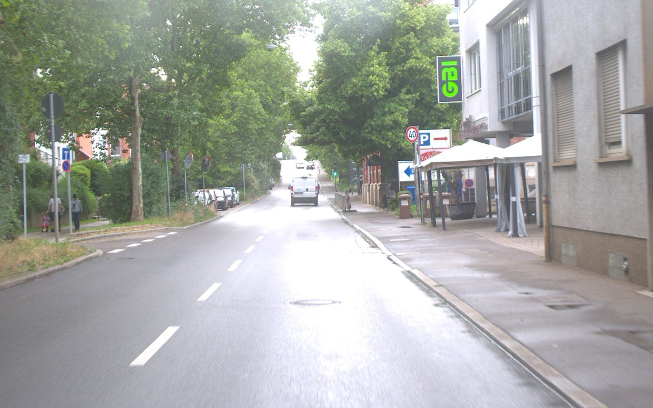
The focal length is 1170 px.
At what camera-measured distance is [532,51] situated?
34687 millimetres

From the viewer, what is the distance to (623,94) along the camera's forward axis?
16.6 m

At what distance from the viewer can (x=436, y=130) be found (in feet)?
171

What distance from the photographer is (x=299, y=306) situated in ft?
49.1

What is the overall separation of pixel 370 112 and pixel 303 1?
8255mm

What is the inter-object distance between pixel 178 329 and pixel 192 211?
124 feet

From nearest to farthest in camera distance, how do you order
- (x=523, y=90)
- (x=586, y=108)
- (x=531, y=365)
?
(x=531, y=365) < (x=586, y=108) < (x=523, y=90)

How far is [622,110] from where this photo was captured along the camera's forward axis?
16712mm

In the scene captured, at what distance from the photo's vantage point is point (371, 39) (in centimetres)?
6325

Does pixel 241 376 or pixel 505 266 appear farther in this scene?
pixel 505 266

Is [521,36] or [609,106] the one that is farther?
[521,36]

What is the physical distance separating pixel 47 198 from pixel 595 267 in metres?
39.0

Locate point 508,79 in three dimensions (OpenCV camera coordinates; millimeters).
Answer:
(6184, -4023, 39093)

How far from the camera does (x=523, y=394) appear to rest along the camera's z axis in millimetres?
8474

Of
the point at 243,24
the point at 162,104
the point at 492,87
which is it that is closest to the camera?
the point at 492,87

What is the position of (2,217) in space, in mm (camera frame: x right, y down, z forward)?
(-5937, 326, 21476)

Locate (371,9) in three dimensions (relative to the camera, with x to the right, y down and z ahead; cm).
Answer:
(248, -1000, 6172)

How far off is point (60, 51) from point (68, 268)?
25.0 feet

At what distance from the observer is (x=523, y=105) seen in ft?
119

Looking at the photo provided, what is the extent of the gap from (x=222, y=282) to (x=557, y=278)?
17.2 feet

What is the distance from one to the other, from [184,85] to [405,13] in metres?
14.8

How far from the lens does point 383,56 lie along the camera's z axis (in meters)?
60.3

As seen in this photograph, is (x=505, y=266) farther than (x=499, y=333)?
Yes
